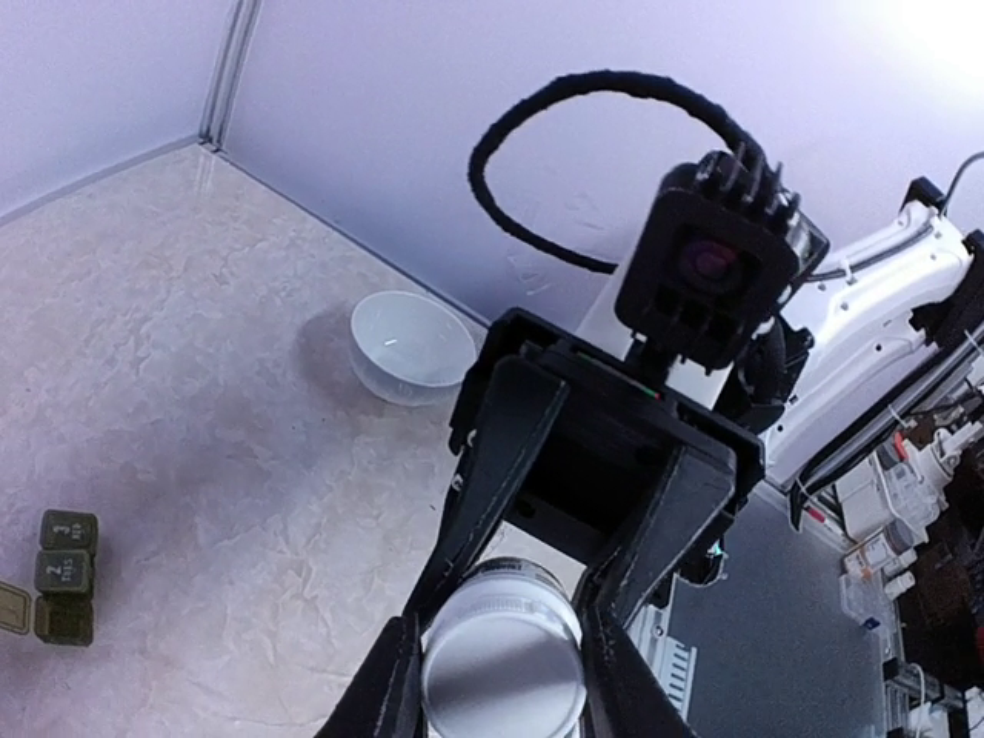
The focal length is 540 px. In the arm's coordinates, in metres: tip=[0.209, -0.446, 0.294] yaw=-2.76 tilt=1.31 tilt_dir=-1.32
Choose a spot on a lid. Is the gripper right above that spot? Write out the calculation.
Lid: pixel (503, 672)
Spot straight below the gripper: (500, 638)
Error right in the image ≈ -0.004 m
Error up in the image ≈ -0.009 m
Image right, in the arm's axes = (cos(yaw), sin(yaw)) = (cos(-2.76), sin(-2.76)) = (-0.928, -0.372)
Image up, in the arm's axes = (-sin(yaw), cos(yaw)) = (0.372, -0.928)
Move = error right · image right + error up · image up = -0.004 · (-0.928, -0.372) + (-0.009) · (0.372, -0.928) = (0.000, 0.010) m
New position = tip + move = (0.209, -0.446) + (0.000, 0.010) = (0.209, -0.436) m
Length of the move = √(0.000² + 0.010²) = 0.010 m
Lined up (within 0.02 m)? 0.010 < 0.02, so yes
